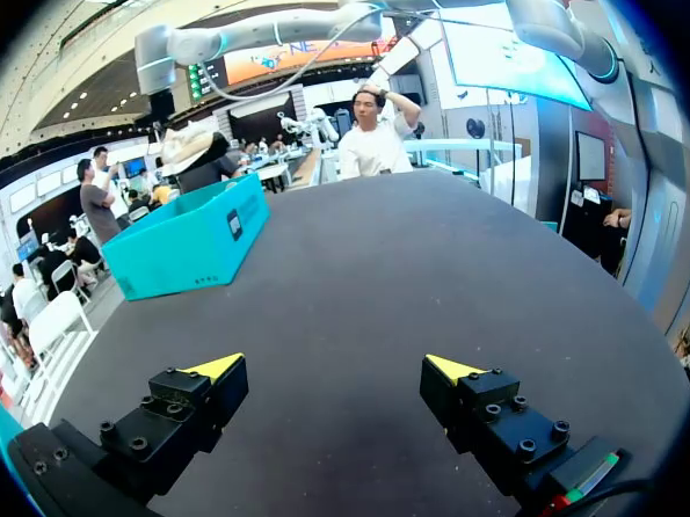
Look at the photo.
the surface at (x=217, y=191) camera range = 0.6 metres
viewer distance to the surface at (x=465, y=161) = 3.8 metres
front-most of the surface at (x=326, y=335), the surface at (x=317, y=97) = the surface at (x=326, y=335)
